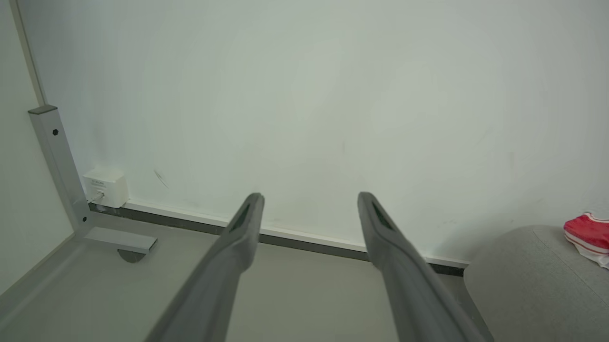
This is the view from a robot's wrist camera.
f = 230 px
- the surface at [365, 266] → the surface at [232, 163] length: 52 centimetres
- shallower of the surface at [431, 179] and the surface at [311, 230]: The surface at [431, 179]
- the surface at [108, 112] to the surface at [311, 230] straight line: 62 centimetres
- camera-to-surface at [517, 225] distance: 68 centimetres
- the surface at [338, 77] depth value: 49 centimetres
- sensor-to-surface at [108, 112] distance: 55 centimetres
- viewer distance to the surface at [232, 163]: 61 centimetres
